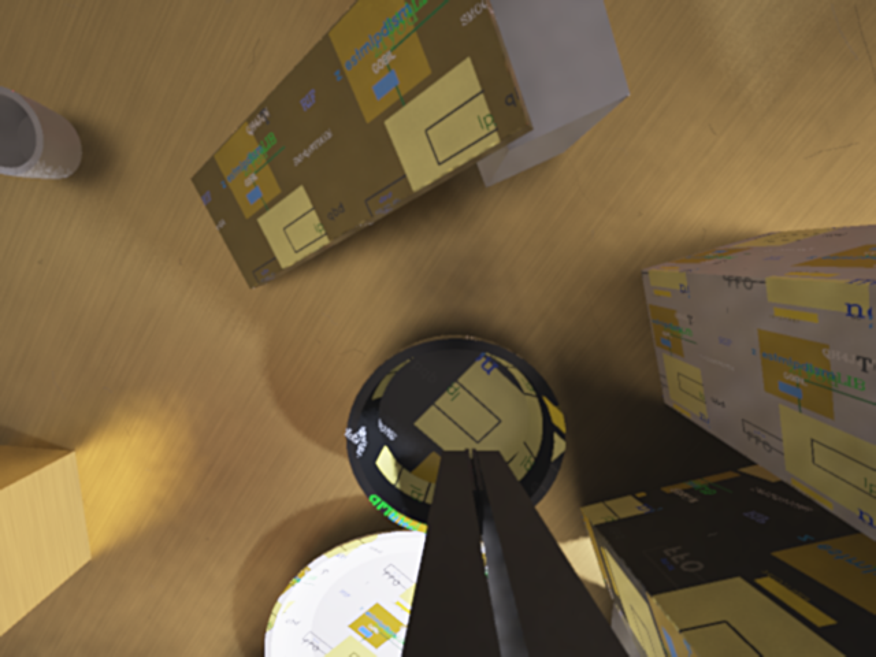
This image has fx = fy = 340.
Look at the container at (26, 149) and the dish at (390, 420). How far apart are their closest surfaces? 165 mm
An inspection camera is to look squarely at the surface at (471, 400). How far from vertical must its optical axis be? 0°
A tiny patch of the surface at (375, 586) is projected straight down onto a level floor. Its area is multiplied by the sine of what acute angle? 90°
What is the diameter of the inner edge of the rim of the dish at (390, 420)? 91 mm
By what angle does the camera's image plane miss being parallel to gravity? 78°
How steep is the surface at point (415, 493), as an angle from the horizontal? 74°
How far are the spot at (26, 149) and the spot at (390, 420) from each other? 211 mm
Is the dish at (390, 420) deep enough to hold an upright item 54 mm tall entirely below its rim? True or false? False
